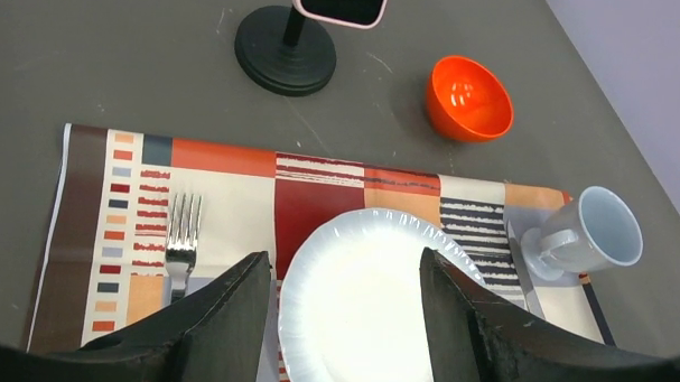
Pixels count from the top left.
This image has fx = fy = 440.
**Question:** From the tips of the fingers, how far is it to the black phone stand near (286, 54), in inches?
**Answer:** 14.9 inches

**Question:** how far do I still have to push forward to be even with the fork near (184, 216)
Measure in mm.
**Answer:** 148 millimeters

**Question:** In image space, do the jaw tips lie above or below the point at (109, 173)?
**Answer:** below

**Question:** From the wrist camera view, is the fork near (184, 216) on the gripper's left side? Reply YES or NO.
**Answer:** YES

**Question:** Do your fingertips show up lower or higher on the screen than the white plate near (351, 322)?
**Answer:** higher

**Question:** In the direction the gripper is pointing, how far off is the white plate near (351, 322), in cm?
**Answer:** 8.6 centimeters

